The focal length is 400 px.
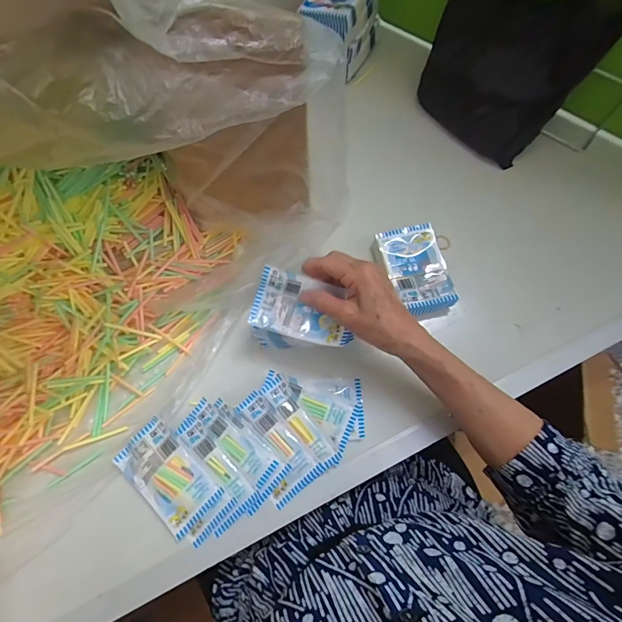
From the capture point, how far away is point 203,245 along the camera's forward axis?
48.9 centimetres

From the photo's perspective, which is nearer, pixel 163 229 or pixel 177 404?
pixel 177 404

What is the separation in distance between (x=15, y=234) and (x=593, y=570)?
58.8cm

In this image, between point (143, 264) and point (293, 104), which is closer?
point (293, 104)

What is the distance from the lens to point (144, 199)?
0.480 meters

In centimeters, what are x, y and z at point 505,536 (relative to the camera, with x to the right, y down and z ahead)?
(14.7, 17.0, 30.0)

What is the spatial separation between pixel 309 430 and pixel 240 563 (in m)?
0.230

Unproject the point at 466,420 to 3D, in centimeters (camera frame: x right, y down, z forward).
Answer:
(14.6, 10.3, 37.3)

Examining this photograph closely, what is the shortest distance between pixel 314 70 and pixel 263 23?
0.049 m

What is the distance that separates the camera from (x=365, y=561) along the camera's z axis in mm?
309

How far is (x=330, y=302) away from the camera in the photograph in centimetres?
38.0

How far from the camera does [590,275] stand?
1.788 ft

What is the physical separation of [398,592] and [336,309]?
223 mm

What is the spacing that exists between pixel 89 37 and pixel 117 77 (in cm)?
2.6

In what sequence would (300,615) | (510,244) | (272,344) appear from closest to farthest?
(300,615)
(272,344)
(510,244)

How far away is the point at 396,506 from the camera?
16.72 inches

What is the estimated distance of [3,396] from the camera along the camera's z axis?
401 mm

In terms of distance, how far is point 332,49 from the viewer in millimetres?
280

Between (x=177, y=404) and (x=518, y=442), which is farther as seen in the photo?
(x=177, y=404)

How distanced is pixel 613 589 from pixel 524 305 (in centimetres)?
62.7

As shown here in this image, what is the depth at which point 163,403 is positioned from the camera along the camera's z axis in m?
0.422

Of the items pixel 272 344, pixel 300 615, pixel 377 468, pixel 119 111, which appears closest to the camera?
pixel 119 111

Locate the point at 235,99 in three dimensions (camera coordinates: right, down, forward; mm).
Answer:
(-55, -154, 291)
